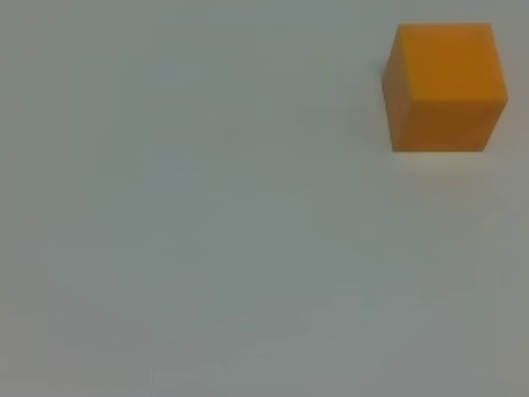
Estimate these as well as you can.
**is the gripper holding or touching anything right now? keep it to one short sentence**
no gripper is visible in the photo, and nothing looks to be held or touched.

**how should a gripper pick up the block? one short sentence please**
close the jaws on two opposite side faces and lift it straight up.

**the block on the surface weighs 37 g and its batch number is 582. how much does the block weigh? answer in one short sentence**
the block weighs 37 g.

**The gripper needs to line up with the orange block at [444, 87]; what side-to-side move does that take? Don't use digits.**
Seven centimetres right.

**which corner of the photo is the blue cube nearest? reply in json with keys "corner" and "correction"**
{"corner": "top right", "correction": "the cube is orange, not blue"}

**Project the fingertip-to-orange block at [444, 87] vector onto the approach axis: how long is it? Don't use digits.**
Twenty-seven centimetres.

